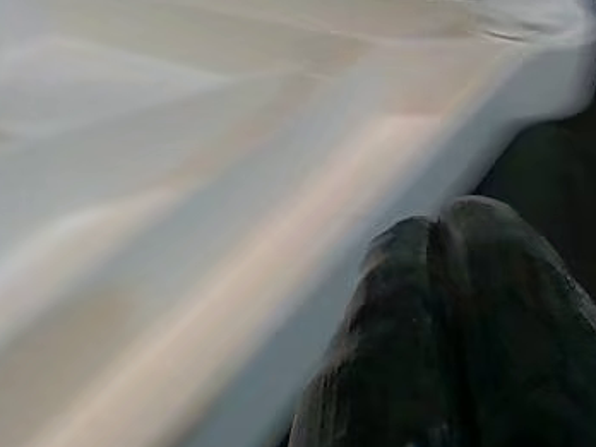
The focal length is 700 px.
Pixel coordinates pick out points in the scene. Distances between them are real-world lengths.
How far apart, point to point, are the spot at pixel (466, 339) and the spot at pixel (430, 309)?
It comes to 0.005 metres.
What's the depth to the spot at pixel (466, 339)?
Its depth is about 0.067 metres.
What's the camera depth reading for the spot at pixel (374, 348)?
That's 0.067 metres.
